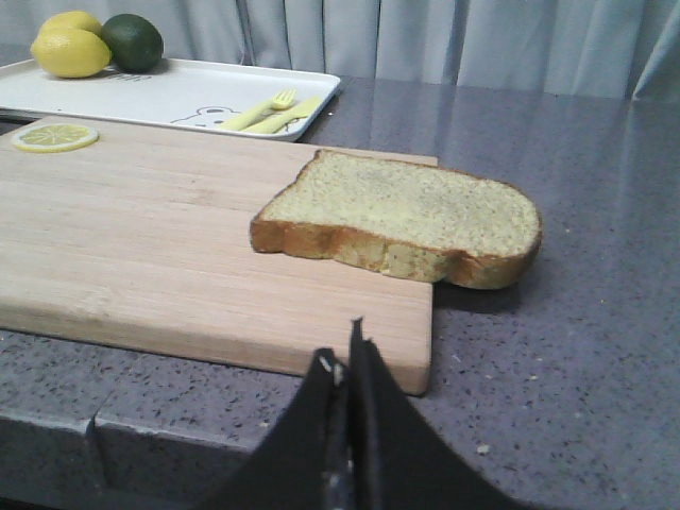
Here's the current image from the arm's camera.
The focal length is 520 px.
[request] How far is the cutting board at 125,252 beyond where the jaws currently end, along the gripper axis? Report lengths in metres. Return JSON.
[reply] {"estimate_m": 0.147}
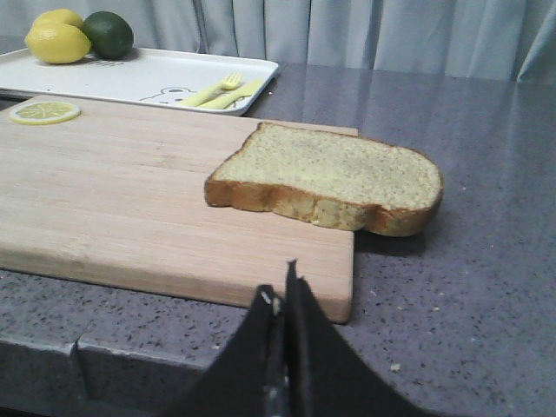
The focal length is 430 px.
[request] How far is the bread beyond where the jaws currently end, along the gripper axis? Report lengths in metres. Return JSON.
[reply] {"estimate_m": 0.163}
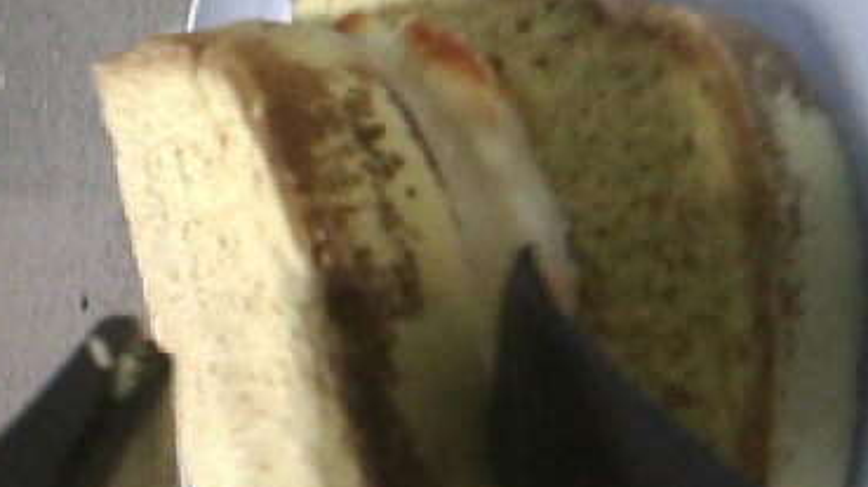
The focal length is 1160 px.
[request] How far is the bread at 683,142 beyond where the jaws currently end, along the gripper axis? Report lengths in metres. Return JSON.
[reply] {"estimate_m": 0.037}
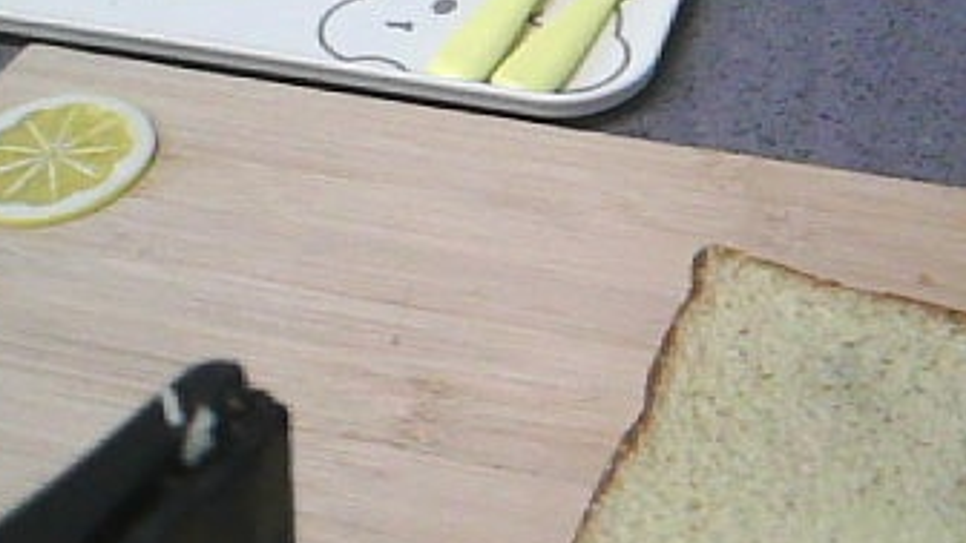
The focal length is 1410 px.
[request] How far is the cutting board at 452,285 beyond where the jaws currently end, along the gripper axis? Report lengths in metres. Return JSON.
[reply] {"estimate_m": 0.251}
